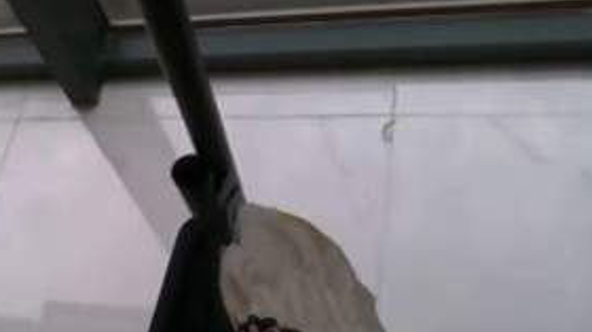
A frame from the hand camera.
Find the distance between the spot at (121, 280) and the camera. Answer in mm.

around 1194mm

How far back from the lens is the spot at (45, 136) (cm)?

around 139cm

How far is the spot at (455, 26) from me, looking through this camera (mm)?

around 1358mm

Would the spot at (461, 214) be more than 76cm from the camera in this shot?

yes

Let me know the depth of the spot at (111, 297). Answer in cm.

around 118cm

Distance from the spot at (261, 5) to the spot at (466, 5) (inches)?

around 15in

